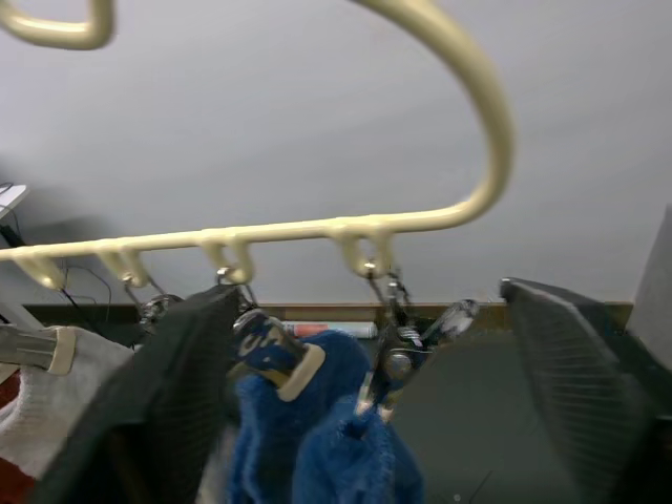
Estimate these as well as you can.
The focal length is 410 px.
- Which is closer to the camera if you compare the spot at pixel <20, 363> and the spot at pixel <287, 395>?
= spot at pixel <287, 395>
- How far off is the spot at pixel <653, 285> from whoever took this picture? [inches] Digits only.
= 34.8
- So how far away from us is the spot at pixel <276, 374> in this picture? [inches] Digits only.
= 5.4
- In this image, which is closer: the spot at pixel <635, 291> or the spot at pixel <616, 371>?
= spot at pixel <616, 371>
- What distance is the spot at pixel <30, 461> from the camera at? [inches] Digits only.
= 7.1
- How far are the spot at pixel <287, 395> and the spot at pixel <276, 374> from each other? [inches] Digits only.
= 0.3
